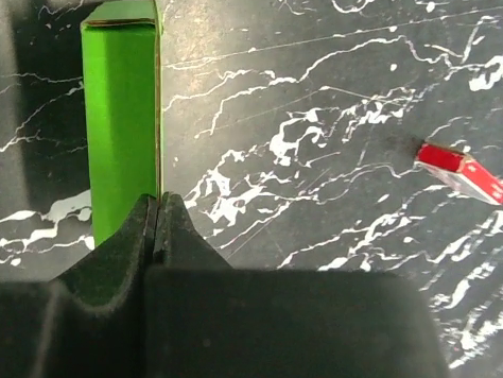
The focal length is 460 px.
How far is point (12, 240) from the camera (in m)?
0.24
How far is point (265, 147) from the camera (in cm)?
29.2
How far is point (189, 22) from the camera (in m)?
0.24
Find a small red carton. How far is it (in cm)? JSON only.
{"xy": [449, 164], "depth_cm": 33.4}
